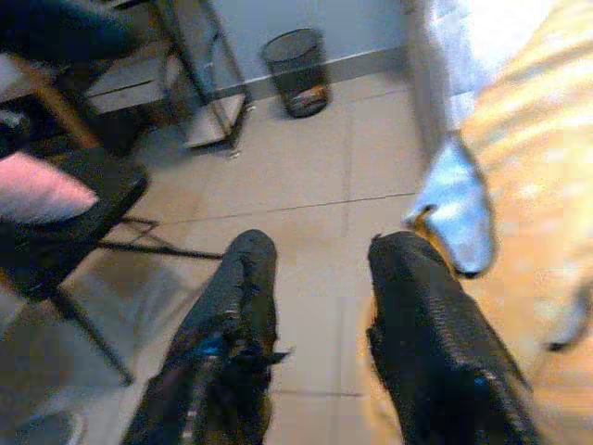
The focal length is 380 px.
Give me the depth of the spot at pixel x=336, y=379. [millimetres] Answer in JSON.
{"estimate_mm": 799}
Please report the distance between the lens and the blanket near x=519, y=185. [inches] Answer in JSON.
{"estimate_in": 9.7}
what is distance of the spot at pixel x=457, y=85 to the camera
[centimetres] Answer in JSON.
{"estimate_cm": 40.5}
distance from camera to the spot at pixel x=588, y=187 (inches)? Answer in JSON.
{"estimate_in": 8.2}
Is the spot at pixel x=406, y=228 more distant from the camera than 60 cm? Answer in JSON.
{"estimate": false}
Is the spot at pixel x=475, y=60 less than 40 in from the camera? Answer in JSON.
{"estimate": true}
